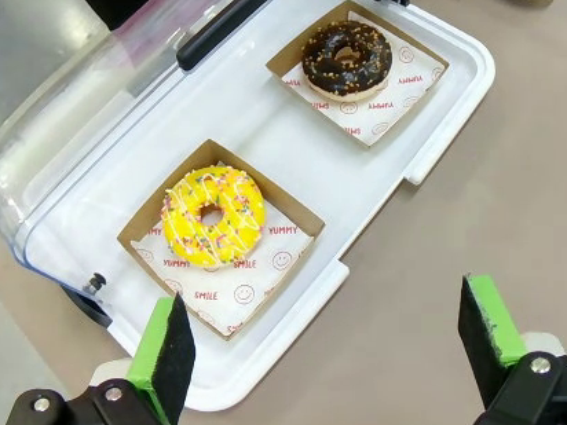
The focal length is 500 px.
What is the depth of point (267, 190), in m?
0.451
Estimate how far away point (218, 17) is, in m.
0.316
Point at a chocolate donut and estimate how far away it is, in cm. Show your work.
Location: (346, 58)
Endpoints: (302, 61), (391, 61)
Size in pixels = 391 - 302 = 89 px
Real size ≈ 9.1 cm
Depth = focal length * real size / size in pixels = 500 * 9.1 / 89 = 51.1 cm
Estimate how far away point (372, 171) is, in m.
0.470
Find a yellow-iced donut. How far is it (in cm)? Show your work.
Location: (226, 191)
Endpoints: (163, 217), (264, 217)
Size in pixels = 264 - 163 = 101 px
Real size ≈ 9.2 cm
Depth = focal length * real size / size in pixels = 500 * 9.2 / 101 = 45.5 cm
